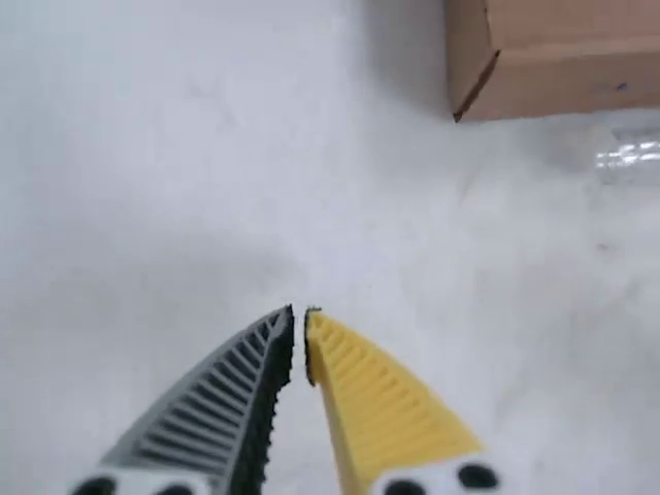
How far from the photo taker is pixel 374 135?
0.185 meters

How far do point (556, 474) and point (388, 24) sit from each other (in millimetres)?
185

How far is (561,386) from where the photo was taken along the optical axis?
0.173 meters

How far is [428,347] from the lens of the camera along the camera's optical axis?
0.176m

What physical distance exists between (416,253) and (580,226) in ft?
0.207

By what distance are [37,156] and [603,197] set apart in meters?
0.224

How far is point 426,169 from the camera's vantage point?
0.599ft

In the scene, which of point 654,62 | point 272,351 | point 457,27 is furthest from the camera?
point 457,27

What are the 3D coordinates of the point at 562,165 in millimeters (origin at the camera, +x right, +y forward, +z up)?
(90, 181, 32)

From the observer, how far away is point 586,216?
0.179m

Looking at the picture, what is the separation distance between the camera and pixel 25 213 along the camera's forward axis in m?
0.186

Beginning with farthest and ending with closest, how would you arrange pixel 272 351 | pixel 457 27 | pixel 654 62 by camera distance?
pixel 457 27 > pixel 654 62 > pixel 272 351

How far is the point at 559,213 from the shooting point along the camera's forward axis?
17.9 centimetres

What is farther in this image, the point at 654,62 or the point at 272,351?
the point at 654,62

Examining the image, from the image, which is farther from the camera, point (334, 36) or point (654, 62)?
point (334, 36)

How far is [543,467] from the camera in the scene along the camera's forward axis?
171mm

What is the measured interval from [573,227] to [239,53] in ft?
0.491

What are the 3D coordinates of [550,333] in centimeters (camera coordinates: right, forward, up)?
(8.2, 17.5, -3.2)

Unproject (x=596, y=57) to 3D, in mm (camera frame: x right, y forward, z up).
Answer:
(80, 140, 58)

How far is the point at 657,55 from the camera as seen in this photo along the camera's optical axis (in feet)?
0.462

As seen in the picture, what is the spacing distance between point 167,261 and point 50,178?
0.195 ft

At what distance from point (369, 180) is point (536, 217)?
6.5cm
